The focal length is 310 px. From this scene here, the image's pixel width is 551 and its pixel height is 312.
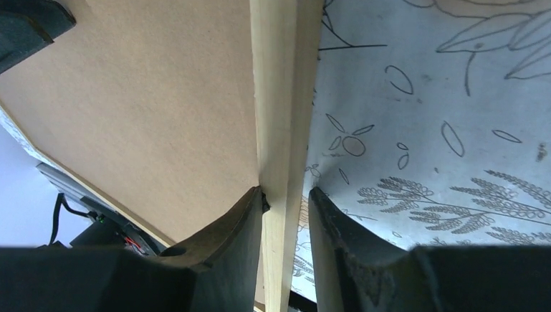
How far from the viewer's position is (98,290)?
0.104 feet

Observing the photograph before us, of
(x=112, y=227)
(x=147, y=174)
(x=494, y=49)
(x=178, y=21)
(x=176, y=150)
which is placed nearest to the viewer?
(x=494, y=49)

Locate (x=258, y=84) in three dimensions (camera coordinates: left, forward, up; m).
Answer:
(0.006, 0.109, 0.025)

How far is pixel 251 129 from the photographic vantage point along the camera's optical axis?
0.442ft

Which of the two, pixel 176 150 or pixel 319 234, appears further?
pixel 176 150

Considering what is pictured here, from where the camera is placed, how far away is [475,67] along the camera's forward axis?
76mm

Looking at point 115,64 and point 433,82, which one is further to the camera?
point 115,64

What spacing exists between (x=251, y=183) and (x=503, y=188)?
0.111 m

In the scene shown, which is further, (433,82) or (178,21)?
(178,21)

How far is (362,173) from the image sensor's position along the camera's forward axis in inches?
4.87

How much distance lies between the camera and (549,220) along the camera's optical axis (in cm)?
9.0

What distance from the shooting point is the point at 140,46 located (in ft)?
0.470

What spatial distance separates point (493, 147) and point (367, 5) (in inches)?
2.12

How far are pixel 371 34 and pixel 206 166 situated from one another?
4.84 inches

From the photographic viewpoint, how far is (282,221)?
0.158m

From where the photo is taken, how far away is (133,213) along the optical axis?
35.9 centimetres

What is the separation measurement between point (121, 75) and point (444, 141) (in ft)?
0.530

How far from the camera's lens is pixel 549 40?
2.54 inches

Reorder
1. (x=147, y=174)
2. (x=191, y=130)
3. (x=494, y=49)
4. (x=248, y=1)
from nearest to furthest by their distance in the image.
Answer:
(x=494, y=49), (x=248, y=1), (x=191, y=130), (x=147, y=174)

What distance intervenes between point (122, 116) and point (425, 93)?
7.28 inches

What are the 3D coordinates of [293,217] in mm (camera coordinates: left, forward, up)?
(-9, 162, -32)

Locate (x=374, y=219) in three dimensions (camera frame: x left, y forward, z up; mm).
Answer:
(-44, 137, -28)

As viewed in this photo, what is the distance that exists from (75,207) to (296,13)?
73.7 centimetres
